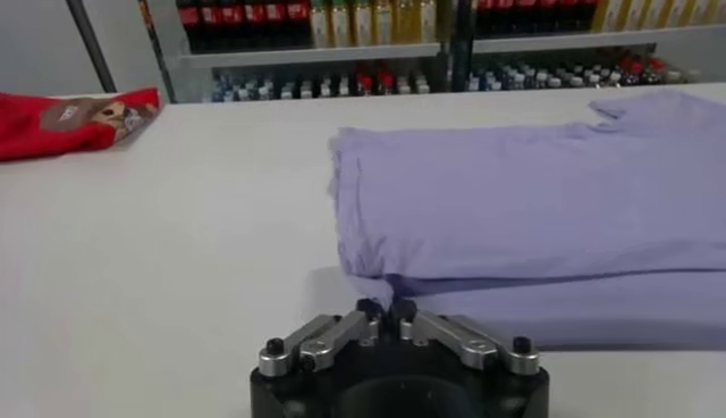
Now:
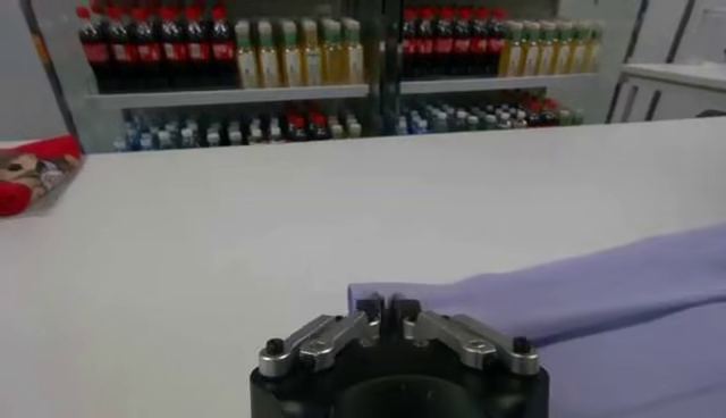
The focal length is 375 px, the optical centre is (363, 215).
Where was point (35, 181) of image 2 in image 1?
[120, 123]
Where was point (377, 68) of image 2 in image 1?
[448, 26]
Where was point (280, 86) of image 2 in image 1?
[351, 46]
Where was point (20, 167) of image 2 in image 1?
[112, 112]
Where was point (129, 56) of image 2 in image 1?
[215, 18]
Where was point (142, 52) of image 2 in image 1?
[226, 14]
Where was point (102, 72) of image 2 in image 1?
[194, 33]
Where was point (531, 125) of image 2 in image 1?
[625, 86]
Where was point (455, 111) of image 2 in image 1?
[535, 73]
